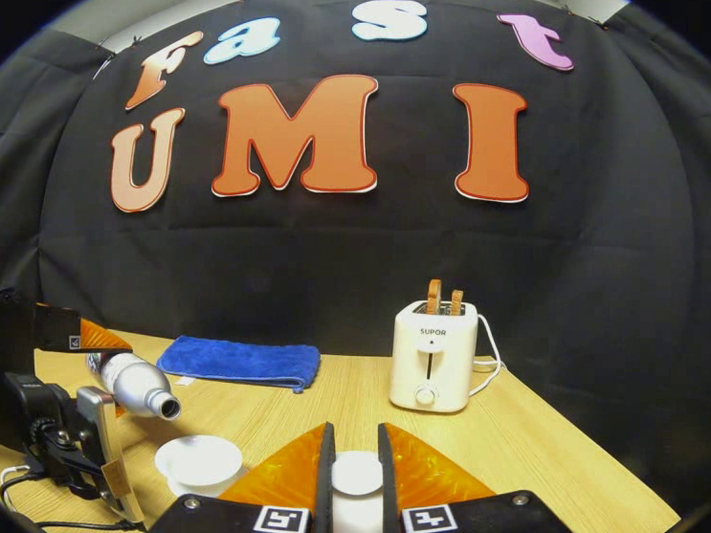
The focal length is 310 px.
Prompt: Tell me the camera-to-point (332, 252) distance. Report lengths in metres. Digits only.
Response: 0.616

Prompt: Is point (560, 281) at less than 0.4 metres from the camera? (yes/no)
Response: No

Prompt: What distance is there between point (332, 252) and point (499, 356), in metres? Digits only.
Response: 0.422

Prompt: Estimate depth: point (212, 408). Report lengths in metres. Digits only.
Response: 0.392

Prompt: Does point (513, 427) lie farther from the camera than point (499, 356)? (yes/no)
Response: No

